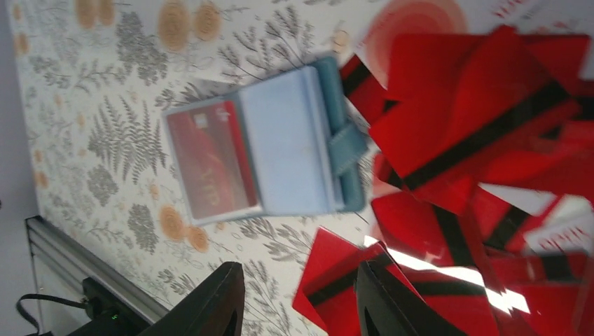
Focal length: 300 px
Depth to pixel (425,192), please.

0.177 meters

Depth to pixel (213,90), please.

0.252 meters

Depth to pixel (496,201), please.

0.160 meters

